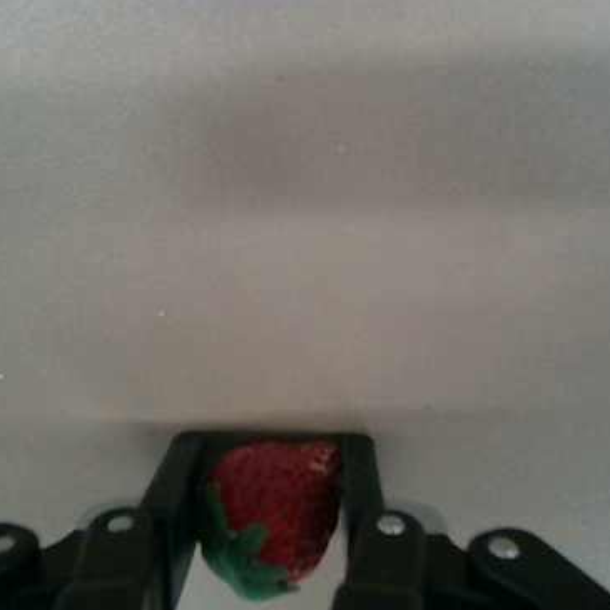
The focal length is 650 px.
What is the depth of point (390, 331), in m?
0.145
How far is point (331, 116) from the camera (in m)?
0.130
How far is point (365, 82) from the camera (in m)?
0.128
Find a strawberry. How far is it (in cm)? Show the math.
Location: (271, 495)
Edge pixels: (269, 443), (269, 597)
Span in the image = 597 - 443 = 154 px
True span ≈ 3.2 cm
Depth = focal length × true span / span in the image = 650 × 3.2 / 154 = 13.5 cm
